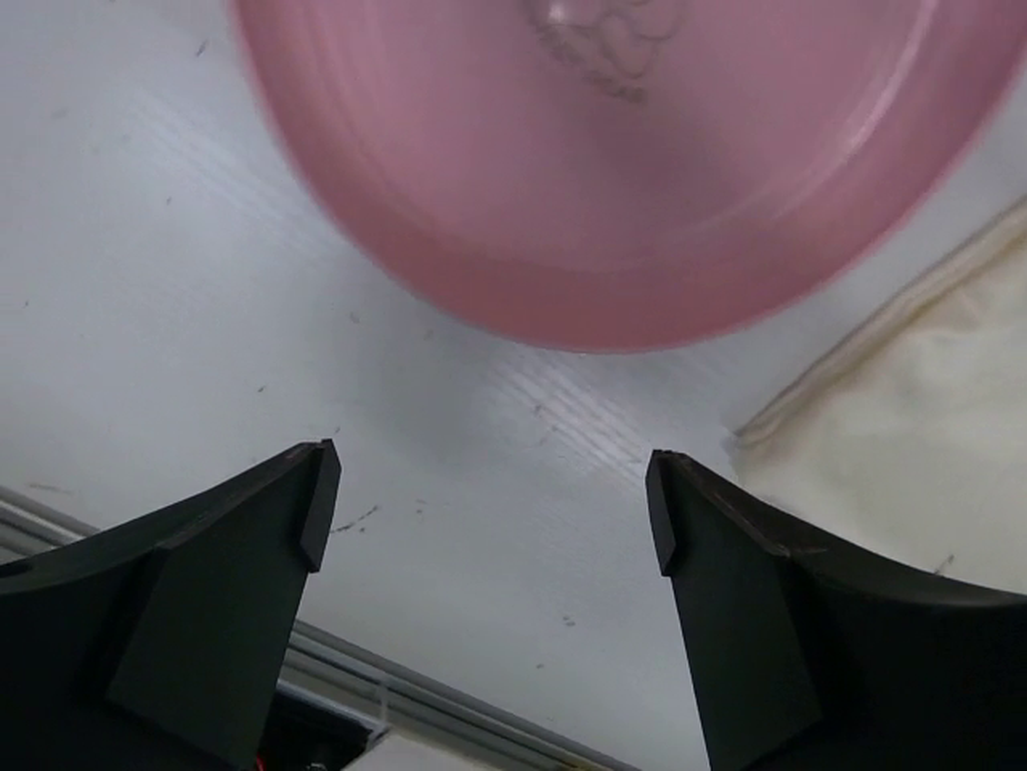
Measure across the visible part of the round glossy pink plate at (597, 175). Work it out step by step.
Physical size ≈ 17.9 cm
Opposite edges: (304, 175), (939, 175)
Size in the image = 939 - 304 = 635 px
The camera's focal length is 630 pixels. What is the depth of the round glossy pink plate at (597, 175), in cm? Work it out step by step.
Distance from the camera = focal length · physical size / size in the image = 630 · 17.9 / 635 = 17.8 cm
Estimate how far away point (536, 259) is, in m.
0.205
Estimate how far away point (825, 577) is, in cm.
7.4
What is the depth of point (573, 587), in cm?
30.2
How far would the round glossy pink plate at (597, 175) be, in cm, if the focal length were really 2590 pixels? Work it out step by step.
Distance from the camera = focal length · physical size / size in the image = 2590 · 17.9 / 635 = 73.0 cm
